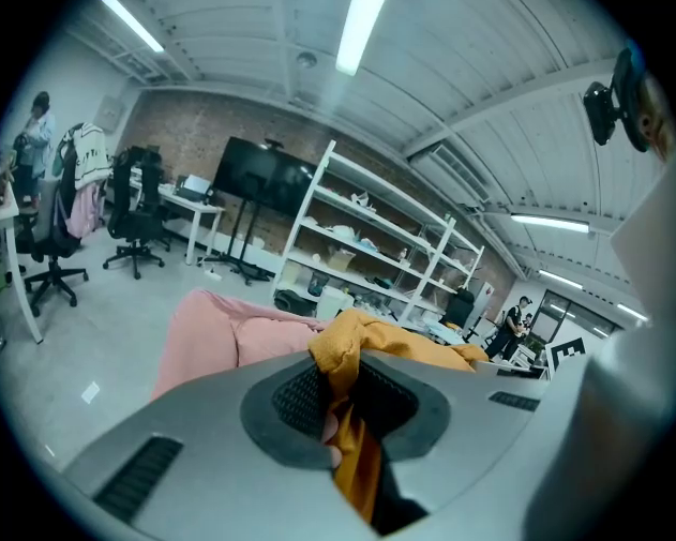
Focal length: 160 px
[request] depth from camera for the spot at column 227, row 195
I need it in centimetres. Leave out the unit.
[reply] 202.6
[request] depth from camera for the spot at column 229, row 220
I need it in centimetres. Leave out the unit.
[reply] 213.0
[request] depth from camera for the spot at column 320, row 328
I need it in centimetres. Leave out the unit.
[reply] 38.1
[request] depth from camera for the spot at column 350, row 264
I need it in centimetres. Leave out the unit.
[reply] 266.7
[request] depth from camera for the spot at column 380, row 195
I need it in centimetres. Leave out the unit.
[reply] 230.2
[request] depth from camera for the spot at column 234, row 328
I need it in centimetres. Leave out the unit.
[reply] 27.9
